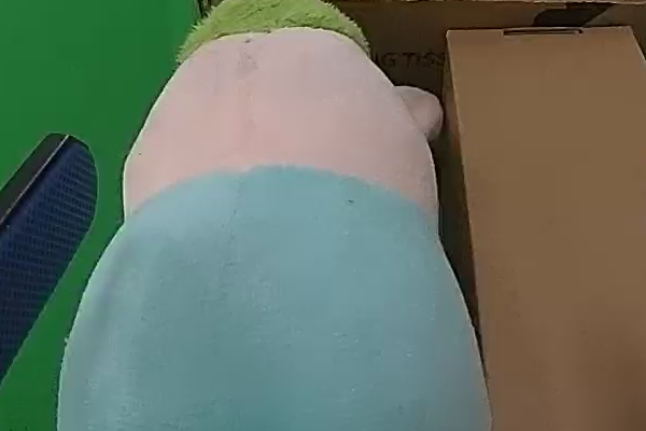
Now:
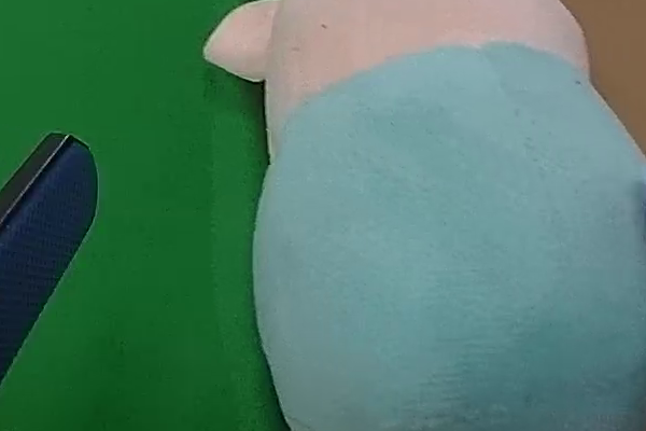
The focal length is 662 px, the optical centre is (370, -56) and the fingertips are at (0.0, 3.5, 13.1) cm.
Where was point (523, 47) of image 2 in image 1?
[288, 169]
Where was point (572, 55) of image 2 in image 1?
[372, 169]
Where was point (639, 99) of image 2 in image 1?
[533, 202]
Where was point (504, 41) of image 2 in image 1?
[270, 164]
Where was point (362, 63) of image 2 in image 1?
[152, 191]
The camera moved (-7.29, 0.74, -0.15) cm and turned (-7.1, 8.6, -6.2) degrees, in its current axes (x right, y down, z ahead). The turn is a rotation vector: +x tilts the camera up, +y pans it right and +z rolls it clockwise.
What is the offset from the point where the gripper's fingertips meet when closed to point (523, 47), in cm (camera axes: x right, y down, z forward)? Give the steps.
In image 1: (288, 169)
Lens distortion: small
Corrected for the turn = (288, 169) rotated by (7.1, -8.6, 6.2) degrees = (169, 71)
Disparity in x = 169 - 523 = -354 px
Pixels from centre = 169 - 370 = -201 px
Depth = (focal length × move right - pixels from centre × move ahead) / disparity = (662 × (-7.29) - (-201) × (-0.15)) / (-354) = (-4825.98 - 30.15) / (-354) = -4856.13 / (-354) = 13.7 cm
Right of the camera ≈ 3.3 cm
Down from the camera ≈ 2.2 cm
From the fingertips = (right, down, depth) - fingertips = (3.3, 2.2, 13.7) - (0.0, 3.5, 13.1) = (3.3, -1.3, 0.6) cm
Between the fingers? maybe
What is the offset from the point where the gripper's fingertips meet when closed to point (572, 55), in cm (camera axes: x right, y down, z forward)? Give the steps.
In image 1: (372, 169)
Lens distortion: small
Corrected for the turn = (372, 169) rotated by (7.1, -8.6, 6.2) degrees = (254, 77)
Disparity in x = 254 - 572 = -318 px
Pixels from centre = 254 - 370 = -116 px
Depth = (focal length × move right - pixels from centre × move ahead) / disparity = (662 × (-7.29) - (-116) × (-0.15)) / (-318) = (-4825.98 - 17.4) / (-318) = -4843.38 / (-318) = 15.2 cm
Right of the camera ≈ 4.9 cm
Down from the camera ≈ 2.7 cm
From the fingertips = (right, down, depth) - fingertips = (4.9, 2.7, 15.2) - (0.0, 3.5, 13.1) = (4.9, -0.8, 2.1) cm
Between the fingers? no
